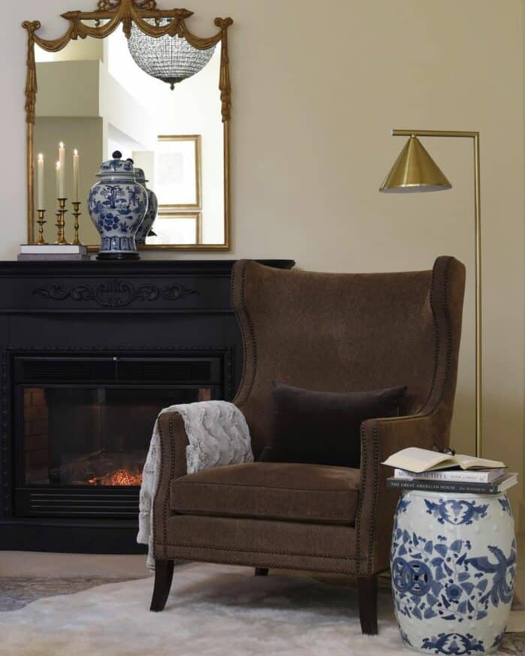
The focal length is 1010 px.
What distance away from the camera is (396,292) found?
362cm

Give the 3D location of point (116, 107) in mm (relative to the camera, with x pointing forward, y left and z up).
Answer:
(4436, 641, 970)

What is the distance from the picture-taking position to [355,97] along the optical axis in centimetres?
444

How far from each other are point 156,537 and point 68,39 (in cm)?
241

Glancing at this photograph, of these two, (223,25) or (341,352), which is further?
(223,25)

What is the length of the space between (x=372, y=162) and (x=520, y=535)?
68.4 inches

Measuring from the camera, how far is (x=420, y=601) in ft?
8.94

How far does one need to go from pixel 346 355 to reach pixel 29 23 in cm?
215

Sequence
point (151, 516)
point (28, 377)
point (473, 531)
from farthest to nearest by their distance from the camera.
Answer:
point (28, 377) → point (151, 516) → point (473, 531)

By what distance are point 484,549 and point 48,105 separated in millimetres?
2855

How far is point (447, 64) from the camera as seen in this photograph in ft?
14.5

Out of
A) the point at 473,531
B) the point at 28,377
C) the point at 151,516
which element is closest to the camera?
the point at 473,531

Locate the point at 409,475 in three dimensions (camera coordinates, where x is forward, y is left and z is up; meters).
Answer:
(2.80, -0.41, -0.41)

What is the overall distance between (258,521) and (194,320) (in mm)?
1303

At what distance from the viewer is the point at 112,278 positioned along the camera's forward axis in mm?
4118

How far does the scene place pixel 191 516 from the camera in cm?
312

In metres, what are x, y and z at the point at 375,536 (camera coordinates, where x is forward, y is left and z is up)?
(2.93, -0.33, -0.60)

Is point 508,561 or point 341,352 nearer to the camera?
point 508,561

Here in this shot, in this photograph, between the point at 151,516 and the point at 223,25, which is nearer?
the point at 151,516

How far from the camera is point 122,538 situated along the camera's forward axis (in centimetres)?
411

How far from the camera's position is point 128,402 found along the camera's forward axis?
13.9 ft

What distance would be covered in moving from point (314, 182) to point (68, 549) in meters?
1.89

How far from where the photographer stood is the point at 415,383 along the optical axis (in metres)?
3.49
